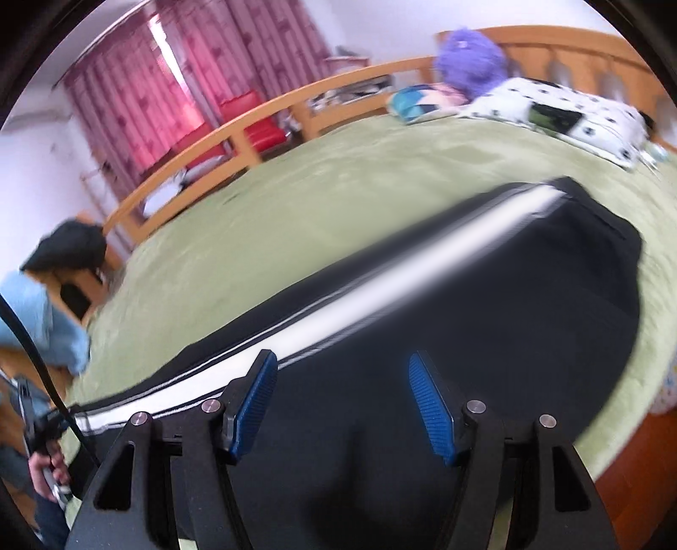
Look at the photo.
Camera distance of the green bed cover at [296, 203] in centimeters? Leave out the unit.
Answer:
57.6
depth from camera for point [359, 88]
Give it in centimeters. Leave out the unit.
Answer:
163.0
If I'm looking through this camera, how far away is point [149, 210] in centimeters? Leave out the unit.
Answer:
154.4
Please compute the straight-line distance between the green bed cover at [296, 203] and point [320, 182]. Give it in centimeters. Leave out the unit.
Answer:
9.6
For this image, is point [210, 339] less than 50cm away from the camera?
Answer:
Yes
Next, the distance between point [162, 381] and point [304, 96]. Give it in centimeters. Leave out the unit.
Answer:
109.1
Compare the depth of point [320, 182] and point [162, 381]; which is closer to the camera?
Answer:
point [162, 381]
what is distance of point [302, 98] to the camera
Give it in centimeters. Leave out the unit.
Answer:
86.2
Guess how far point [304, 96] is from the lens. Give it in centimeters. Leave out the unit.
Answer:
85.8
